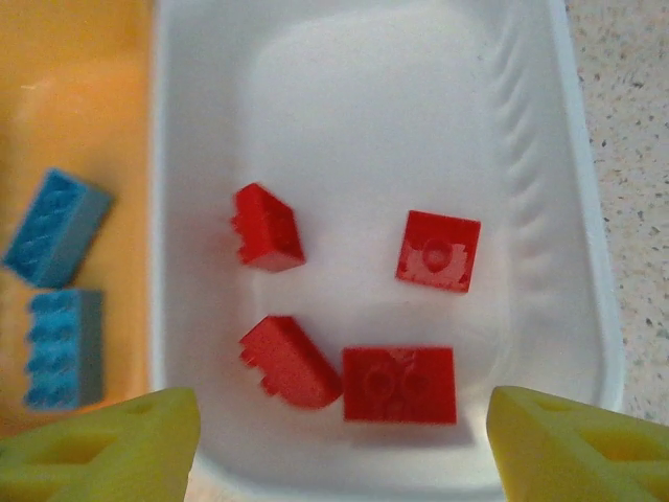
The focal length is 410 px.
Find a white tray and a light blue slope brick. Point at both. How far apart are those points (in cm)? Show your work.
White tray: pixel (370, 110), depth ≈ 22.3 cm
Light blue slope brick: pixel (66, 213), depth ≈ 23.0 cm
Difference across the image ≈ 18.0 cm
Depth difference = 23.0 - 22.3 = 0.7 cm
Total distance = sqrt(difference across the image^2 + depth difference^2) = sqrt(18.0^2 + 0.7^2) = 18.0 cm
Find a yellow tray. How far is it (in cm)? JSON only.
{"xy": [73, 54], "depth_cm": 25.2}
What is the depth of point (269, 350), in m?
0.18
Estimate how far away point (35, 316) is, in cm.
22.6
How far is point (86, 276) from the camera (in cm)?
24.5
